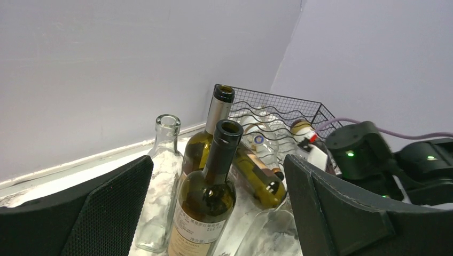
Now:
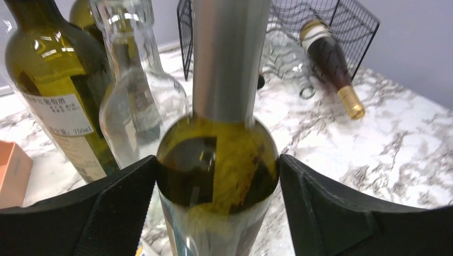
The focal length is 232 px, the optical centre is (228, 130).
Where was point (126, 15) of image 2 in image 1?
hidden
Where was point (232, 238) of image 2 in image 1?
out of view
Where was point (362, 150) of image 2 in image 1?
hidden
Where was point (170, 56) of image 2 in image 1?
hidden
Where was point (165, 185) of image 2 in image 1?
moved
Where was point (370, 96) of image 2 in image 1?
hidden
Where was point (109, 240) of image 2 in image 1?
on the gripper
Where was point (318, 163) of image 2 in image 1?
hidden
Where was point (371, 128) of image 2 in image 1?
hidden
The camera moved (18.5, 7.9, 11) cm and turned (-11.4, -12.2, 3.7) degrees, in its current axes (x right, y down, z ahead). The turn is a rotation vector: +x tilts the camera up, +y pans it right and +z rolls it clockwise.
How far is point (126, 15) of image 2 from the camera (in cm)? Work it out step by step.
In image 1: hidden, so can't triangulate
Depth by eye ≈ 11.5 cm
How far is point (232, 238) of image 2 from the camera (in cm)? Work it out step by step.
In image 1: out of view, so can't triangulate
Depth by eye ≈ 13.0 cm
